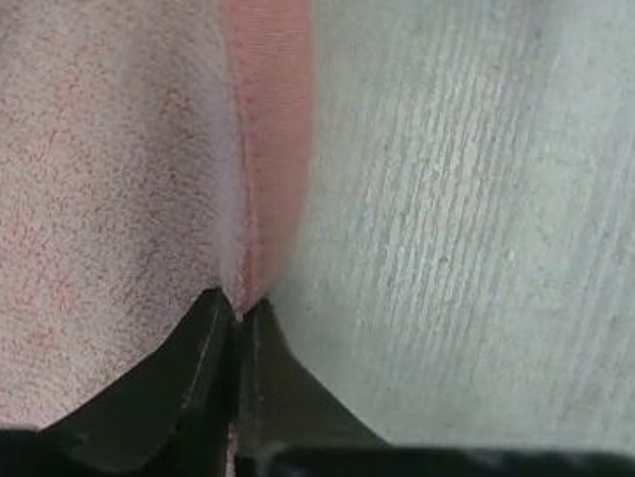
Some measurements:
point-to-point distance the point at <298, 51>–the point at <630, 168> (centimetres): 7
depth at the point at <282, 34> (centimetres): 13
measured depth of the point at <83, 236> (centimetres): 14
estimated depth of the point at <630, 168> (centimetres): 15
viewer distance to the point at <159, 219> (centimetres): 14
the point at <498, 48> distance to camera (centimetres): 14
3D dist the point at <282, 34> to the point at <159, 219> (centimetres): 5
